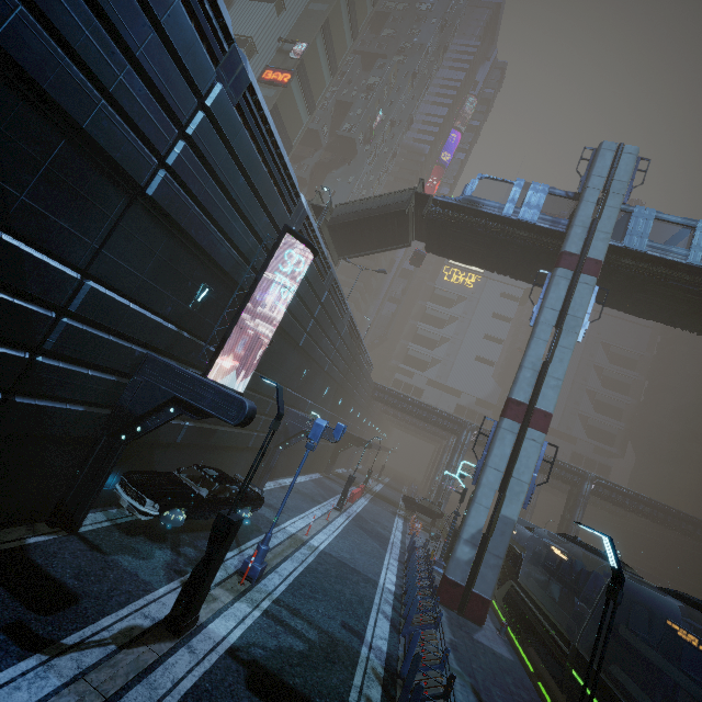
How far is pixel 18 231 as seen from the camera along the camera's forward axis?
6.49 m

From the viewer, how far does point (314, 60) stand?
124 feet

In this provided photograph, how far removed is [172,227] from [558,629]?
18306mm

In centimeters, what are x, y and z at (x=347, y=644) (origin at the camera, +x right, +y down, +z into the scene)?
(-11, 823, 984)

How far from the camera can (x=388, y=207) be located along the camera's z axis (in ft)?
79.8

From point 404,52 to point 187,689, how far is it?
75.1 metres

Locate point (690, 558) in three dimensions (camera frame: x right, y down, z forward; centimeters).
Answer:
(3745, 2293, 3872)

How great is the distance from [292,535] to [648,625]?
511 inches

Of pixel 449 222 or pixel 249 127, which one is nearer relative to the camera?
pixel 249 127

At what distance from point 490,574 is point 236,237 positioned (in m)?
17.7

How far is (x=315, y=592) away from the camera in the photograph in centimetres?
1183

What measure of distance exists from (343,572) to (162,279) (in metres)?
13.1

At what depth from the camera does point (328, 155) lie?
5353cm

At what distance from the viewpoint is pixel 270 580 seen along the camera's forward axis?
11281 mm

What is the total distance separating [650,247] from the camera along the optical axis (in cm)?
2017

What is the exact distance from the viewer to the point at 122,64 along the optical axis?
6824 millimetres

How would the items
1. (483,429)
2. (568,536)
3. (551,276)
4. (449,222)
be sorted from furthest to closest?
(483,429)
(449,222)
(551,276)
(568,536)

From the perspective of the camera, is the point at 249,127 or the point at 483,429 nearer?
the point at 249,127

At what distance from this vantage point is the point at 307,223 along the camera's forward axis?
1647cm

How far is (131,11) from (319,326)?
15725 millimetres

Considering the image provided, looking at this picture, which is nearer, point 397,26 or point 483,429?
point 483,429

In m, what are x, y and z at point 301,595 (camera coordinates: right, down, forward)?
(-1.60, 7.84, 11.28)

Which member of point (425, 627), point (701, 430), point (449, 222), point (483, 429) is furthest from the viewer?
point (701, 430)
